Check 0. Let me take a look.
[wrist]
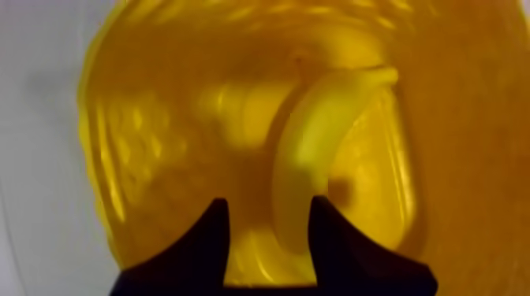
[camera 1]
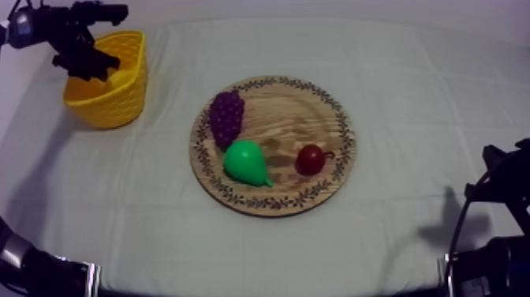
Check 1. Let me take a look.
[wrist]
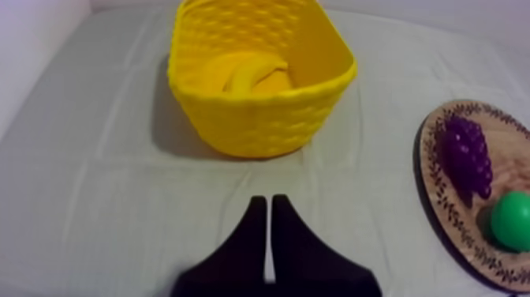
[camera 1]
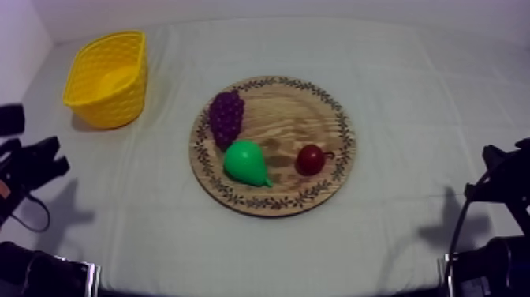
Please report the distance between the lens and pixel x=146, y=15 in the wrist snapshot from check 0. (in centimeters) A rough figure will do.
14 cm

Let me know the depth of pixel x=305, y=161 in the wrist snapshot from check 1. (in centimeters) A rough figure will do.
37 cm

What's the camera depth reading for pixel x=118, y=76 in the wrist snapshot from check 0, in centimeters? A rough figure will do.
14 cm

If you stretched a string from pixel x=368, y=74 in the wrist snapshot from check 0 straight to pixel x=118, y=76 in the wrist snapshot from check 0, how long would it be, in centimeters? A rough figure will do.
16 cm

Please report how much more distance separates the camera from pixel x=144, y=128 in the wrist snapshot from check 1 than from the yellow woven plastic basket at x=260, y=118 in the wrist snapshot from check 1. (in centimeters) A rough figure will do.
10 cm

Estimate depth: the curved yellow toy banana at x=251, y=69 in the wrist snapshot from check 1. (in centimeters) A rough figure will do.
45 cm

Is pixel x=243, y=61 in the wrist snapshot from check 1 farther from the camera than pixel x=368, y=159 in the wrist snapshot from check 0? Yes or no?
yes

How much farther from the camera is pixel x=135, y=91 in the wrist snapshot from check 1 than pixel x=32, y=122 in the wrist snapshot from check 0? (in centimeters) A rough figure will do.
18 cm

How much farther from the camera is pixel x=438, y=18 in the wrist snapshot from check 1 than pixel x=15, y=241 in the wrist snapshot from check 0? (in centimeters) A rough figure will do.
31 cm

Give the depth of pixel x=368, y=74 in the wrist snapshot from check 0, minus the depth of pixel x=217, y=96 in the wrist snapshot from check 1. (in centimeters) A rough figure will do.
-6 cm

